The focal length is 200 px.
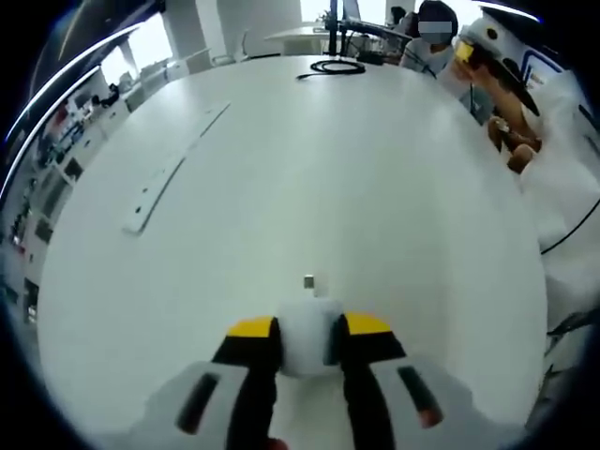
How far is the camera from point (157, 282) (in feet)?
0.489

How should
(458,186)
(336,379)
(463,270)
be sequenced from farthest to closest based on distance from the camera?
1. (458,186)
2. (463,270)
3. (336,379)

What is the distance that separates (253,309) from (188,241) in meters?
0.095

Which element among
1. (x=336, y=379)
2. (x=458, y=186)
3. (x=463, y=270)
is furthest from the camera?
(x=458, y=186)

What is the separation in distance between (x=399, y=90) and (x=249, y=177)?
1.314 ft

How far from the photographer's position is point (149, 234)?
6.99 inches

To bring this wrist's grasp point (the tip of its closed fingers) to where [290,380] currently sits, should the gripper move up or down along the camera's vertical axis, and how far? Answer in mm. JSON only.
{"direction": "down", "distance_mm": 61}

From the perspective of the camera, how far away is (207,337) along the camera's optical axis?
0.414ft

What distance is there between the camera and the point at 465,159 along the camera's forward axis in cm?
21.6

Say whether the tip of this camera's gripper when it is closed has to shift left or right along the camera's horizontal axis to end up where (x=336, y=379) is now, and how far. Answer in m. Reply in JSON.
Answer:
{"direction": "right", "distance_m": 0.025}

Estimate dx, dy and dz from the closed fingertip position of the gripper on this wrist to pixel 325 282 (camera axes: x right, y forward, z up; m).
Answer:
(0.019, 0.022, 0.006)

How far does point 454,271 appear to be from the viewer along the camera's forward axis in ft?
0.459

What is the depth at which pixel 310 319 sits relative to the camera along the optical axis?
0.092 m

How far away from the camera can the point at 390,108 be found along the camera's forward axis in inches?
11.14

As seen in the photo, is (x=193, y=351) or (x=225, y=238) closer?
(x=193, y=351)

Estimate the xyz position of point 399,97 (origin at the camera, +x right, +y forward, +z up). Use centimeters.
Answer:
(20.0, 31.5, 26.7)

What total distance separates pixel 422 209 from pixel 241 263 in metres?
0.180

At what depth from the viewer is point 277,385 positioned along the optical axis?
0.351 feet

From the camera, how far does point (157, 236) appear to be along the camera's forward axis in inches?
6.90

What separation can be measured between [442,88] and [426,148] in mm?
444

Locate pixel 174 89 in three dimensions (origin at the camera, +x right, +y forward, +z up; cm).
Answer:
(-50.1, 50.2, 52.1)

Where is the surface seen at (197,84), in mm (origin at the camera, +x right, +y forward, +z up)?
(-355, 459, 463)

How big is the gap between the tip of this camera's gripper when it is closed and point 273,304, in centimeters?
2.8

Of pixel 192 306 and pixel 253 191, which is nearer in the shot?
pixel 192 306

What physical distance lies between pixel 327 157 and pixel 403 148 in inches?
4.21

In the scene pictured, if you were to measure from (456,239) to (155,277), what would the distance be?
1.001 feet

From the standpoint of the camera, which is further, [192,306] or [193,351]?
[192,306]
